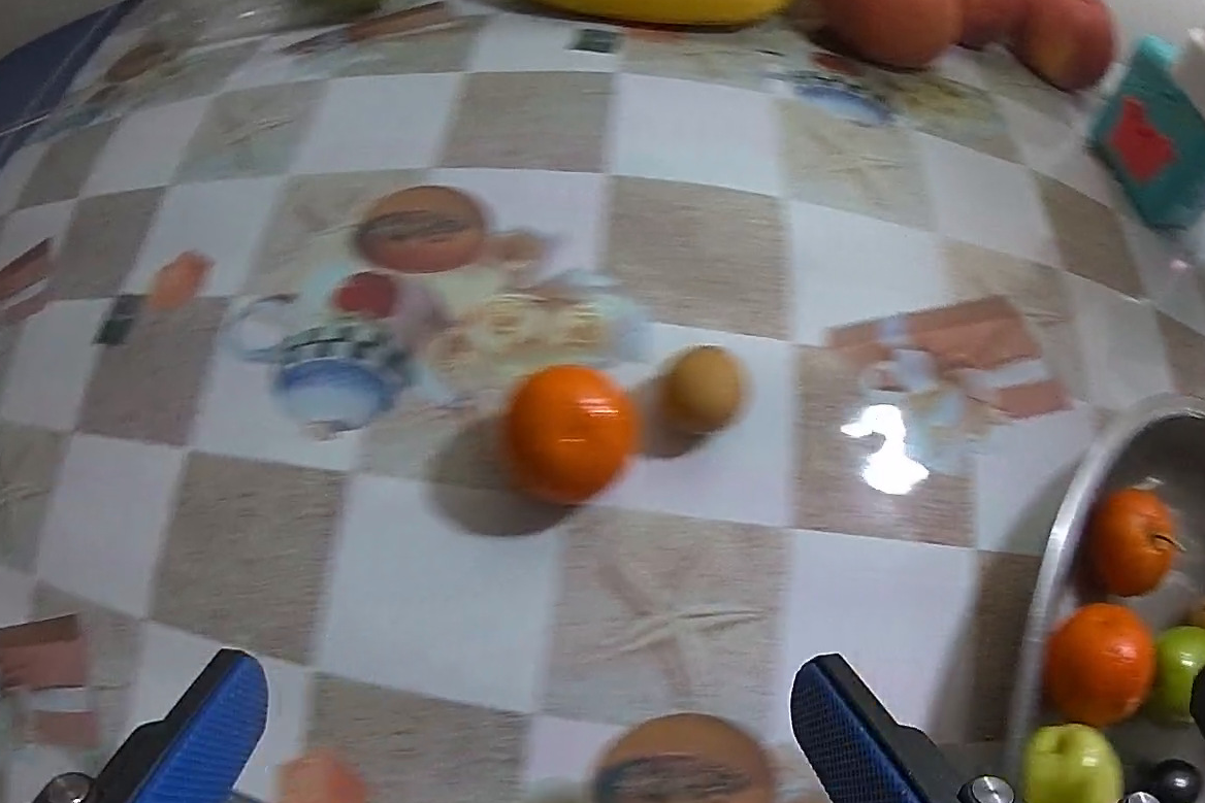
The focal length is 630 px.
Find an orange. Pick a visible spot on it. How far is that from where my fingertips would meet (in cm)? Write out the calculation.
Where the fingertips would meet: pixel (522, 633), depth ~ 13.1 cm
Orange: pixel (566, 425), depth ~ 15.6 cm
Ahead = object depth - fingertip depth = 15.6 - 13.1 = 2.5 cm
Right of the fingertips ~ 1.1 cm
Down from the fingertips ~ -4.6 cm
Distance = sqrt(ahead**2 + right**2 + down**2) = sqrt(2.5**2 + 1.1**2 + (-4.6)**2) = 5.3 cm
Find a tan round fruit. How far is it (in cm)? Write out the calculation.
Pixel: (705, 382)
Edges: (703, 345), (703, 434)
Apparent size = 434 - 345 = 89 px
Actual size ~ 2.5 cm
Distance from the camera = focal length * actual size / apparent size = 630 * 2.5 / 89 = 17.7 cm
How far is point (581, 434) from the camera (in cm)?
15.6
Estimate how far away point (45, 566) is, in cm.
19.3
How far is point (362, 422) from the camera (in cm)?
19.6
